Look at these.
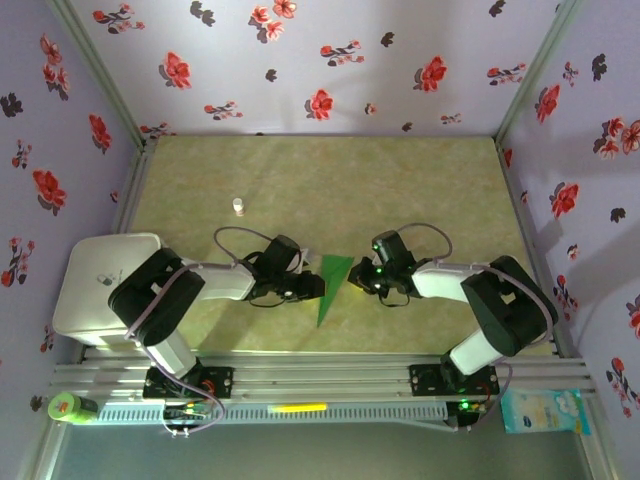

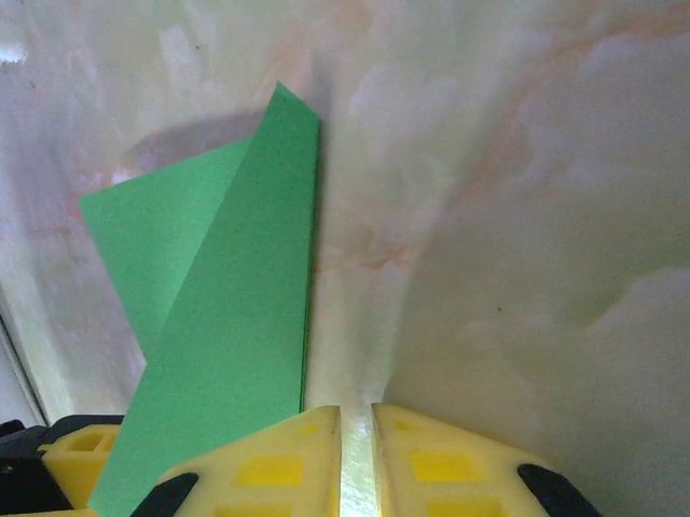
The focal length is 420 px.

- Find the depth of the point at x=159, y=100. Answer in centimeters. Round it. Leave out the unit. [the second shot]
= 11
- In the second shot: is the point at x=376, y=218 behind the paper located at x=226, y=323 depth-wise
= No.
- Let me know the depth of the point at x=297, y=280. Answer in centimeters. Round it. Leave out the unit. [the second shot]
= 9
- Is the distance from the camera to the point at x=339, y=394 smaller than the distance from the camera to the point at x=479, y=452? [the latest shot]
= No.
